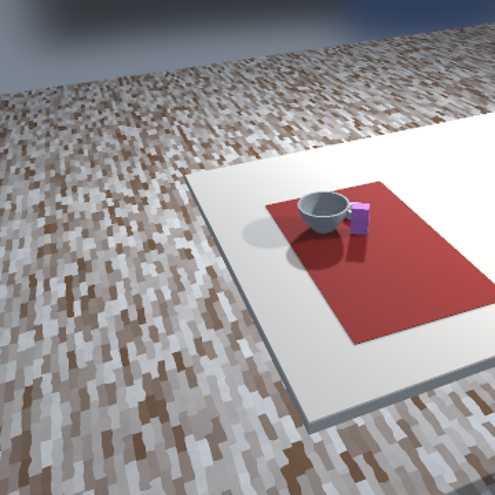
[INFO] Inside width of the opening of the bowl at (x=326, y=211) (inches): 4.0 inches
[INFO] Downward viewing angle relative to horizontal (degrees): 34°
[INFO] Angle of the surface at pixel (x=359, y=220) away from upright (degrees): 0°
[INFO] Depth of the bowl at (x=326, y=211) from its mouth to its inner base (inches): 2.3 inches
